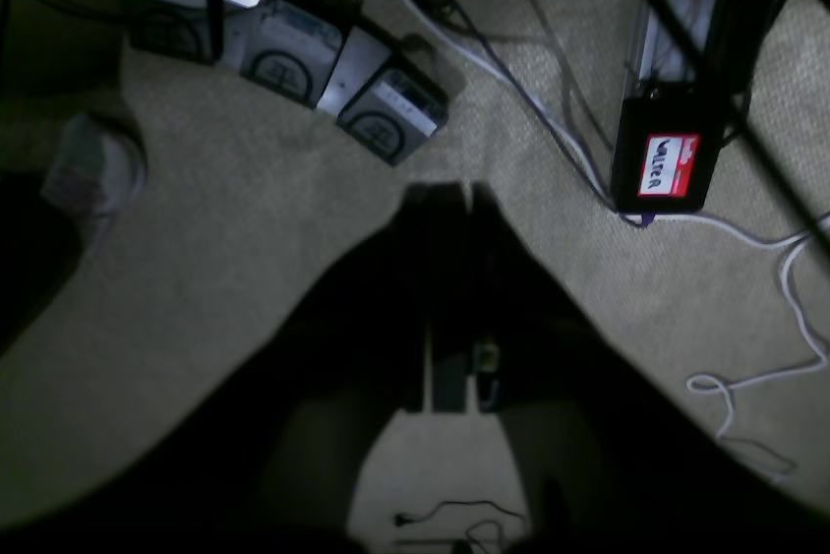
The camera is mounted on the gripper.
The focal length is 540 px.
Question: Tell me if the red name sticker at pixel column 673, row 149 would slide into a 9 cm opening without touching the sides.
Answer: yes

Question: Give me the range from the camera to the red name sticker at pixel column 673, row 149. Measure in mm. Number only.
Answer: 534

